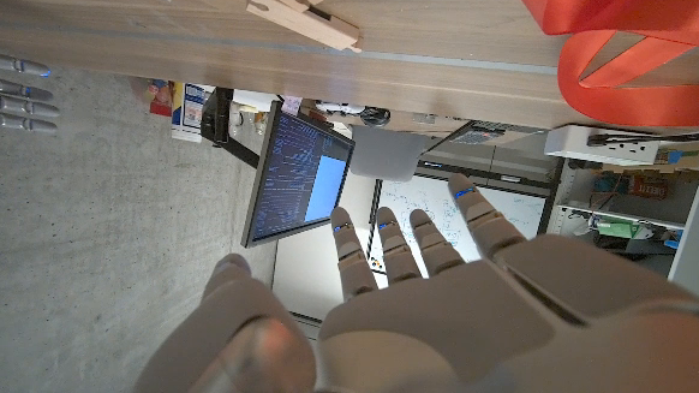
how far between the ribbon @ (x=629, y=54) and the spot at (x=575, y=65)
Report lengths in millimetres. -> around 37mm
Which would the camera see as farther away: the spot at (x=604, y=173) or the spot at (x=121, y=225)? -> the spot at (x=604, y=173)
